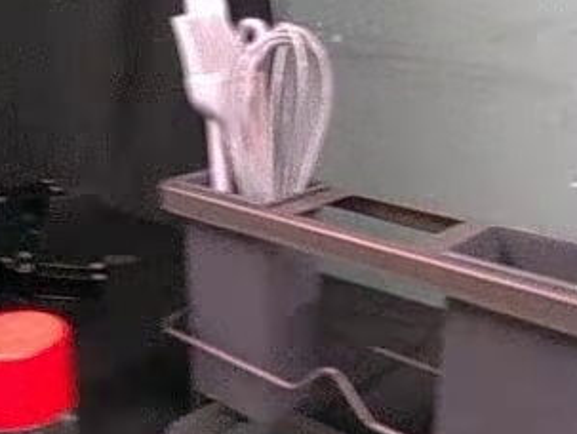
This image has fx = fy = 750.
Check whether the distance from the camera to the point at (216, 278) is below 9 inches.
No.
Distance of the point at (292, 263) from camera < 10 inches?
No.
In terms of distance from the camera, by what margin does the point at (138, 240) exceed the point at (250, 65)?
I'd say 15.5 inches.
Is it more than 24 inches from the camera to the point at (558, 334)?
No.
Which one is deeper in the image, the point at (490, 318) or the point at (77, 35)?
The point at (77, 35).
